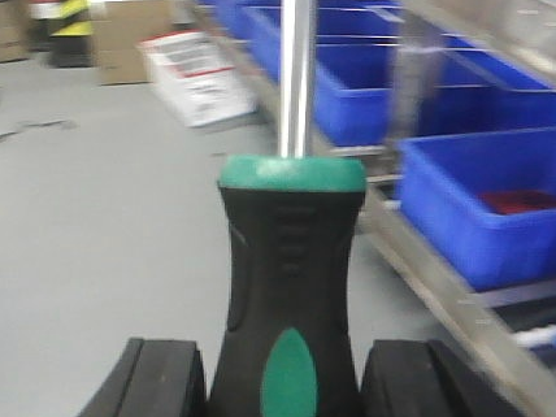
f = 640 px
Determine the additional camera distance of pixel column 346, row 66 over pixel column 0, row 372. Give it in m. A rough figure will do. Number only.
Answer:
0.4
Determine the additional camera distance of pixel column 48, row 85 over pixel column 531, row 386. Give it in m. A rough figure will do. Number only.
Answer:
2.0
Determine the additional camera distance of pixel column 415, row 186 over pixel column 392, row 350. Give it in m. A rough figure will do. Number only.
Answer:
1.2
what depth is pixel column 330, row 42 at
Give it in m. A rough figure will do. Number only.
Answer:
2.0
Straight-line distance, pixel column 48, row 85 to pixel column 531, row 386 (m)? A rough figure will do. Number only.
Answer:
2.6
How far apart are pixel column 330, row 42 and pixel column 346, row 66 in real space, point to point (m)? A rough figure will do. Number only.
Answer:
0.1
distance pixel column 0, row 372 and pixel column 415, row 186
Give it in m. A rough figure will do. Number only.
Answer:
1.1
